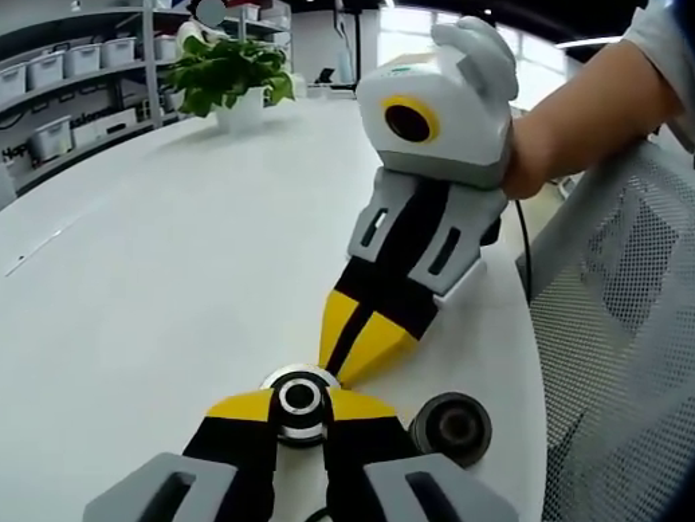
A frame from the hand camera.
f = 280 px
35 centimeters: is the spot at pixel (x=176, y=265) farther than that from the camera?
No.
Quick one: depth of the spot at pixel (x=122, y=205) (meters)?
Approx. 0.317 meters.
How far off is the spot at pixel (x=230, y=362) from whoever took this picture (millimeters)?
Approx. 150 millimeters.
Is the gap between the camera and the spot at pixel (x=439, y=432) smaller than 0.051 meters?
No.
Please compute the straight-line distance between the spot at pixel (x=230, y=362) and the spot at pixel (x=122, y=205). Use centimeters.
Approx. 34.2 centimeters.
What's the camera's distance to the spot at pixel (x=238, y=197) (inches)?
Approx. 13.0 inches.
